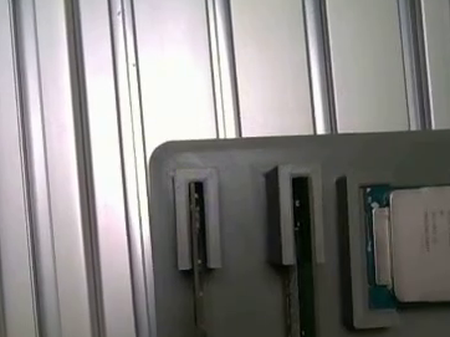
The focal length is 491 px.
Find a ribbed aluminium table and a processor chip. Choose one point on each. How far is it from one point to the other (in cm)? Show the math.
Ribbed aluminium table: pixel (3, 249), depth: about 19.9 cm
Processor chip: pixel (435, 242), depth: about 17.8 cm
Difference across the image: about 16.6 cm
Depth difference = 19.9 - 17.8 = 2.1 cm
Total distance = sqrt(difference across the image^2 + depth difference^2) = sqrt(16.6^2 + 2.1^2) = 16.7 cm
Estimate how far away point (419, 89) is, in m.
0.202
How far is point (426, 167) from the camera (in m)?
0.192
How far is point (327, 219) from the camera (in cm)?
19.0
